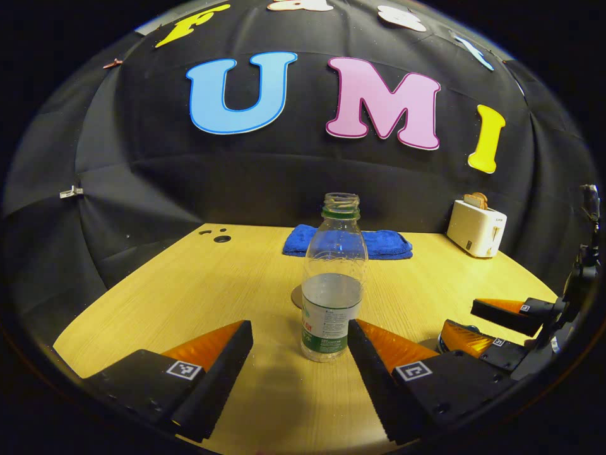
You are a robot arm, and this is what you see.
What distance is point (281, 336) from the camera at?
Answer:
That's 0.237 metres.
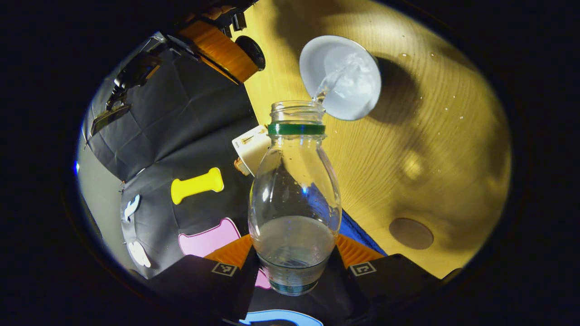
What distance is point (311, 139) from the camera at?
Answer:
That's 0.078 metres.
